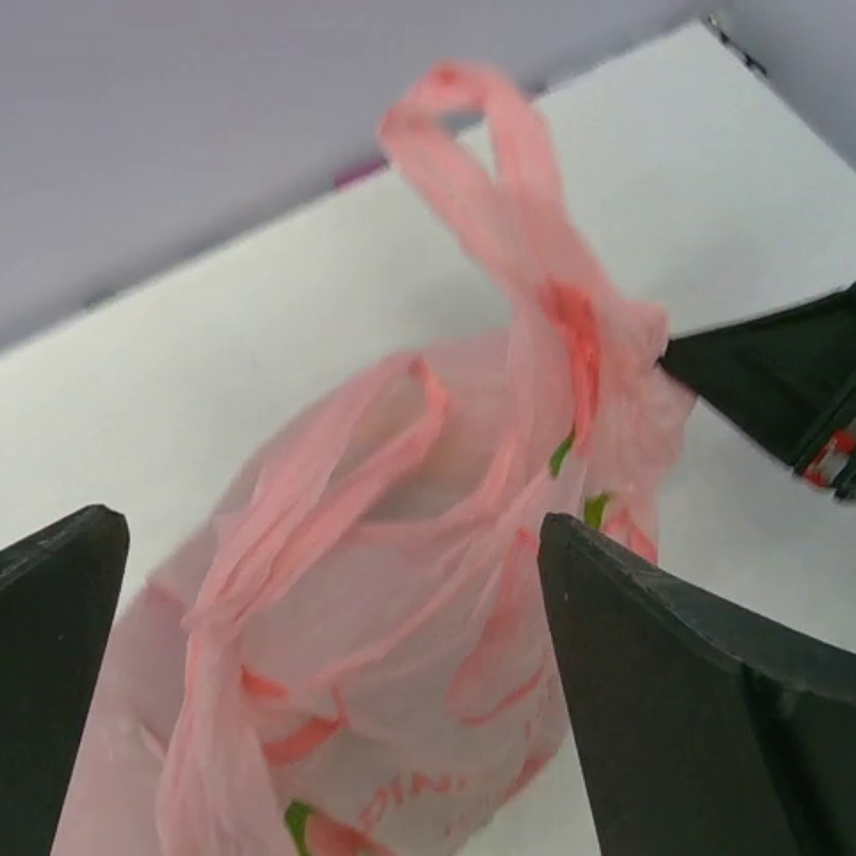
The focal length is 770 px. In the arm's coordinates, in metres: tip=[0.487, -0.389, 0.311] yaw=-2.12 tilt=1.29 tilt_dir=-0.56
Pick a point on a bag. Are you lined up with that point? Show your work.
Bag: pixel (389, 591)
Going straight down, the gripper lands at: (335, 622)
Offset right in the image ≈ 0.018 m
Offset up in the image ≈ 0.011 m
Image right, in the arm's axes = (cos(yaw), sin(yaw)) = (cos(-2.12), sin(-2.12)) = (-0.522, -0.853)
Image up, in the arm's axes = (-sin(yaw), cos(yaw)) = (0.853, -0.522)
Move = offset right * image right + offset up * image up = 0.018 * (-0.522, -0.853) + 0.011 * (0.853, -0.522) = (0.000, -0.021) m
Goal = tip + move = (0.487, -0.389) + (0.000, -0.021) = (0.487, -0.410) m
Distance to move = sqrt(0.000^2 + (-0.021)^2) = 0.021 m
Lined up (within 0.02 m)? 0.021 >= 0.02, so no
